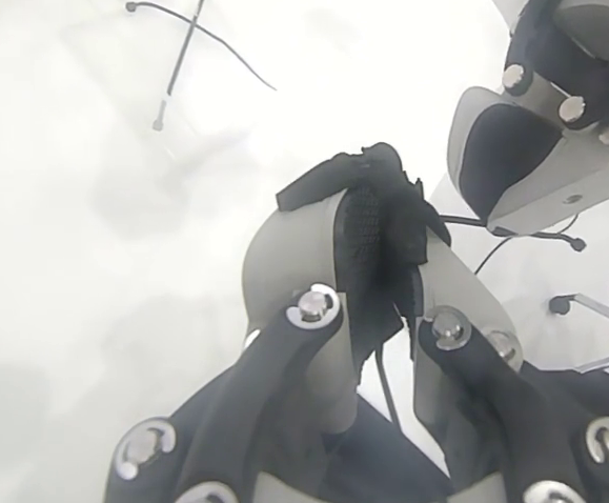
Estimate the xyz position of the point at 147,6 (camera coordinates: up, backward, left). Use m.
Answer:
(0.144, -0.282, 0.087)

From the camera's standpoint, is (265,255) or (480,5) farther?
(480,5)

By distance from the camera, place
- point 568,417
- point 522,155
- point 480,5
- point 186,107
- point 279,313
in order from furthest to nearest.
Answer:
1. point 480,5
2. point 186,107
3. point 522,155
4. point 279,313
5. point 568,417

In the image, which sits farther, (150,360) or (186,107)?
(186,107)

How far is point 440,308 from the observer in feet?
0.316

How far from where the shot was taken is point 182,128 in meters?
0.282

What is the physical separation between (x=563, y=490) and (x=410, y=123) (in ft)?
1.121

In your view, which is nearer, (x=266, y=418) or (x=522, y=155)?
(x=266, y=418)

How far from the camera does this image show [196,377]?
268 millimetres

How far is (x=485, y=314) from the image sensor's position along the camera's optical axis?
0.097 m

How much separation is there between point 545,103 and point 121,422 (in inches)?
9.18

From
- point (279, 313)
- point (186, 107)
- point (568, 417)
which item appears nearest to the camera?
point (568, 417)

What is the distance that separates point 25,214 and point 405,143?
0.815 ft

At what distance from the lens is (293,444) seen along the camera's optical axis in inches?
3.42

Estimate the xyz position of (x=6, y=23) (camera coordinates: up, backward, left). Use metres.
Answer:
(0.113, -0.250, 0.140)

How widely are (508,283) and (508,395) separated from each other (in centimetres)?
138.1

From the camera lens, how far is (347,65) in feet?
1.139

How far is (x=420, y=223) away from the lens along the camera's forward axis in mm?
115

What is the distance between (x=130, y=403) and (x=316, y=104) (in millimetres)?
211

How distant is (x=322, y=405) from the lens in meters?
0.095

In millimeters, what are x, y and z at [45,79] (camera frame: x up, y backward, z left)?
(88, -254, 124)

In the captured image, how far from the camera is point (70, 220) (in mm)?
252

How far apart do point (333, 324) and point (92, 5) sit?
258 mm
